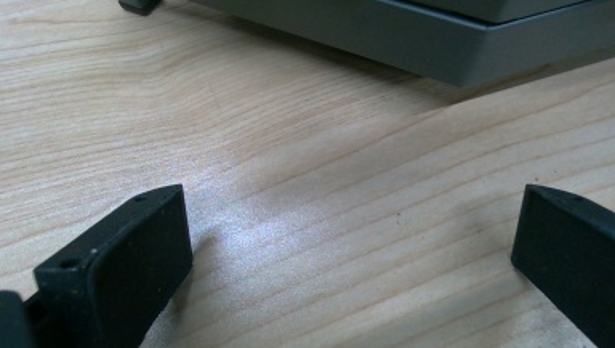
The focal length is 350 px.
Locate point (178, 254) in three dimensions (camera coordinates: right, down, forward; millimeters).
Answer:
(-30, 19, 81)

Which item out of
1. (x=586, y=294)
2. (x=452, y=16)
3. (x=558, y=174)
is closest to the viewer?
(x=586, y=294)

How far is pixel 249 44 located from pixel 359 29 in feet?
0.170

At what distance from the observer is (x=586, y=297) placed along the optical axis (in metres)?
0.063

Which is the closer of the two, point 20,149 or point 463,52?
point 463,52

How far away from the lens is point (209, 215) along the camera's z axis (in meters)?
0.104

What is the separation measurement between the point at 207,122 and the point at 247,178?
0.086 feet

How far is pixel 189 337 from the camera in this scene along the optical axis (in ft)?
0.290

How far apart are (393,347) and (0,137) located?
140mm

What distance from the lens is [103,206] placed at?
105mm

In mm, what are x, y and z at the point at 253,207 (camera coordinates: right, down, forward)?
(-16, 10, 104)

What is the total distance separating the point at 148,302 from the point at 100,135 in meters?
0.071

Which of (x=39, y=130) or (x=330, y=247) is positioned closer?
(x=330, y=247)

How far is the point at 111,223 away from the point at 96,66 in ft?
0.293

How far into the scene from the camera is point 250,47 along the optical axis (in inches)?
5.28

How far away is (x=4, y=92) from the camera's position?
12.6 cm

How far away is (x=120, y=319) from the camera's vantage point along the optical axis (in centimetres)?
6.3

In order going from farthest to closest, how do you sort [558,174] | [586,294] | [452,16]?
[558,174] > [452,16] > [586,294]

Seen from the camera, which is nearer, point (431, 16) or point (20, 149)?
point (431, 16)

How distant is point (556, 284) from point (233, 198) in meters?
0.084

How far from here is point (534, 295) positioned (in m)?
0.091

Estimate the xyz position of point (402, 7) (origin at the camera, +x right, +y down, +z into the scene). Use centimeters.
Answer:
(2.4, -4.3, 8.8)

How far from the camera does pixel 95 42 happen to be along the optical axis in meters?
0.137
